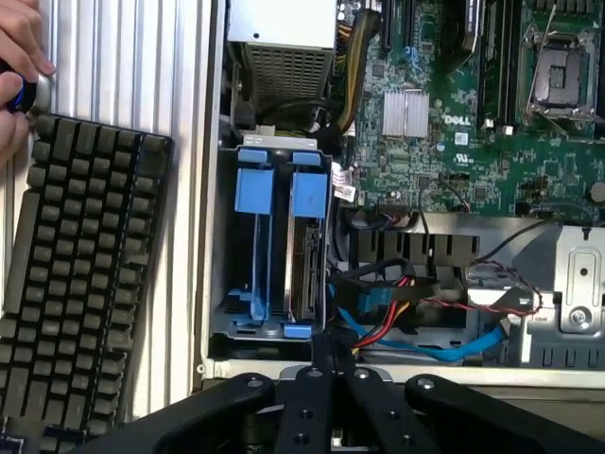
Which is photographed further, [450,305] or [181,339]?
[181,339]

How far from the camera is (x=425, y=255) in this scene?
29.6cm

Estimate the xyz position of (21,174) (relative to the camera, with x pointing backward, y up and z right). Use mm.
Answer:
(-371, 57, -283)

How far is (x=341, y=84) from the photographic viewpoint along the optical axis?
0.358 m

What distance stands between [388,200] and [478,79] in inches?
6.00

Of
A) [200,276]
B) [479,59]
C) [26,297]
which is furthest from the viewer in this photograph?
[479,59]

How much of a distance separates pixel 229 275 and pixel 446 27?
296mm

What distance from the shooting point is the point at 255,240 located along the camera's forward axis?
250 millimetres

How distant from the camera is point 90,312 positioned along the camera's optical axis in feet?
1.142

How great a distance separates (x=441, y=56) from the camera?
0.348m

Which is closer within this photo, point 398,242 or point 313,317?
point 313,317

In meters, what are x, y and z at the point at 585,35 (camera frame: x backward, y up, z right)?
(-0.374, 0.199, 0.288)

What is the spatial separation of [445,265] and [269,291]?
14.2 cm

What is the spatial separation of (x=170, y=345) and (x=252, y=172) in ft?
0.810

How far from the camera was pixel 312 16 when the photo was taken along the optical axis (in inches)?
8.49

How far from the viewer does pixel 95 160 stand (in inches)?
13.50

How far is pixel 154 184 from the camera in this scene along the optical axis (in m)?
0.347
